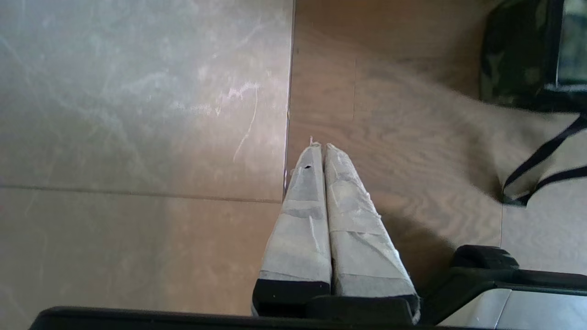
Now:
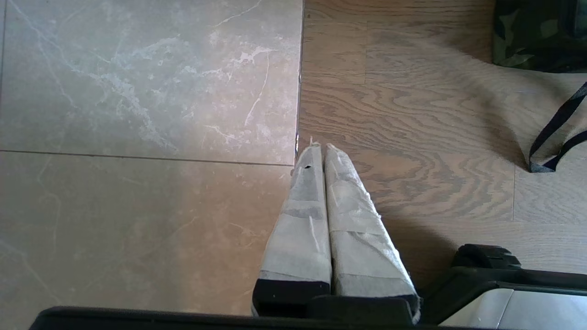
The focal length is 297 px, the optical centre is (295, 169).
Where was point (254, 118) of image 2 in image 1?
[243, 154]
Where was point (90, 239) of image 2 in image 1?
[77, 275]
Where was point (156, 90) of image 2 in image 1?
[144, 125]
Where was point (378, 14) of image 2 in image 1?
[367, 51]
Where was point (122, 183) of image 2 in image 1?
[110, 218]
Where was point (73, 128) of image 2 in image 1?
[61, 163]
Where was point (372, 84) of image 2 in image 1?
[361, 120]
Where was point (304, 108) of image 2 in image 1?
[293, 144]
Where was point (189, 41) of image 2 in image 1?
[178, 76]
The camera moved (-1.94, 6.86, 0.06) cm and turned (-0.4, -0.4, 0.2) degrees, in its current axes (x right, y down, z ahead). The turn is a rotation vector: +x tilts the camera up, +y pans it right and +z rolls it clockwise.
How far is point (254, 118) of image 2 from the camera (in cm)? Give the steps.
Same point in image 1: (243, 154)
Lens distortion: small
With the camera's turn undone = (243, 154) rotated by (0.4, 0.4, -0.2) degrees = (245, 152)
Disparity in y = 152 − 118 = 34 px
Pixels from centre = 152 − 169 = -17 px
Depth = (focal length × move down − pixels from centre × move ahead) ÷ disparity = (297 × 6.86 − (-17) × 0.06) ÷ 34 = (2037.42 − (-1.02)) ÷ 34 = 2038.44 ÷ 34 = 60.0 cm
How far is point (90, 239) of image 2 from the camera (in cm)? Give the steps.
Same point in image 1: (77, 275)
Lens distortion: small
With the camera's turn undone = (77, 275) rotated by (0.4, 0.4, -0.2) degrees = (81, 273)
Disparity in y = 273 − 239 = 34 px
Pixels from centre = 273 − 169 = 104 px
Depth = (focal length × move down − pixels from centre × move ahead) ÷ disparity = (297 × 6.86 − 104 × 0.06) ÷ 34 = (2037.42 − 6.24) ÷ 34 = 2031.18 ÷ 34 = 59.7 cm
